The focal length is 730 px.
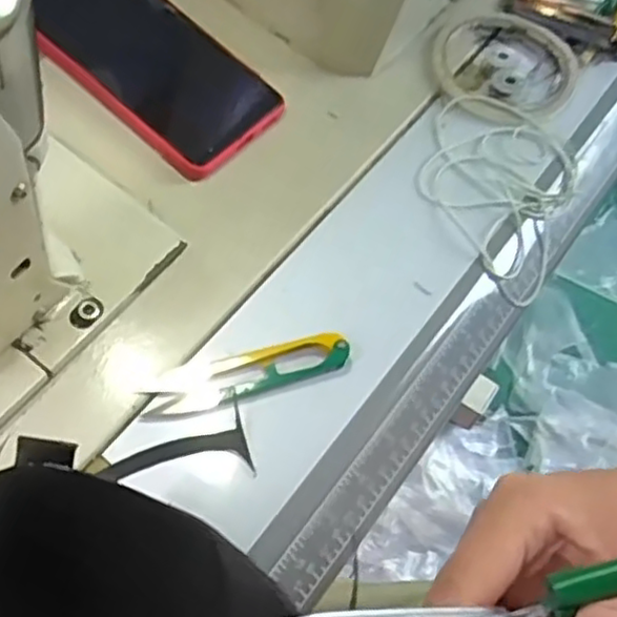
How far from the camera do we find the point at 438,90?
0.474 metres

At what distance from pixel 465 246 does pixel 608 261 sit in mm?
1113

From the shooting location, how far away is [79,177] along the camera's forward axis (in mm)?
382

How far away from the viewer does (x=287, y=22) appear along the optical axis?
0.456 meters

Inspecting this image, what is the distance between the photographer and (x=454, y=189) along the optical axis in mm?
435

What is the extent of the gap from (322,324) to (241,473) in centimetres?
9.0

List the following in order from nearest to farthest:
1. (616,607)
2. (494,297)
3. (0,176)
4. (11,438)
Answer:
1. (616,607)
2. (0,176)
3. (11,438)
4. (494,297)

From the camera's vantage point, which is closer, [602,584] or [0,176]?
[602,584]

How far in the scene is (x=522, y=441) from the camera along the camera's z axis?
1.210 meters

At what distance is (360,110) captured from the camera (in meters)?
0.461

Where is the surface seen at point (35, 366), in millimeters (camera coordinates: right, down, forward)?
(-124, 26, 322)

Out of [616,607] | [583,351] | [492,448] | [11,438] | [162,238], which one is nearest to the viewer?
[616,607]

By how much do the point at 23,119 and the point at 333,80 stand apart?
26.3 centimetres

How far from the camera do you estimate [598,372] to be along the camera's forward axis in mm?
1313

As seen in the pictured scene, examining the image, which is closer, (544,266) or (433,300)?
(433,300)

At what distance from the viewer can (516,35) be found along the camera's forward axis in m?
0.503

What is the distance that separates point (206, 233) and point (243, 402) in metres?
0.101

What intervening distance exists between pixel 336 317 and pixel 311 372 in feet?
0.126

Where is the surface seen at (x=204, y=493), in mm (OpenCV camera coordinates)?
(-47, 84, 322)

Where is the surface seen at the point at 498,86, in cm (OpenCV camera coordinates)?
(11.3, -13.2, 47.1)

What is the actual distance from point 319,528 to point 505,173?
0.237m

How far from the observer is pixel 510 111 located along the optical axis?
0.468 m

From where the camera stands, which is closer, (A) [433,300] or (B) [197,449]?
(B) [197,449]
